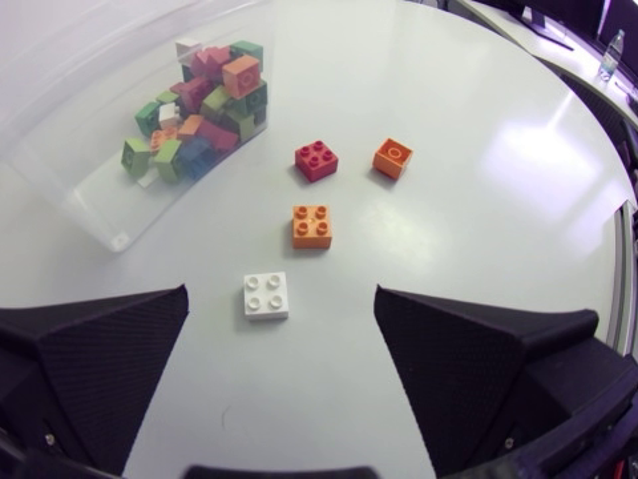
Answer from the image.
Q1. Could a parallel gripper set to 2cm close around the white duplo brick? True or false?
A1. false

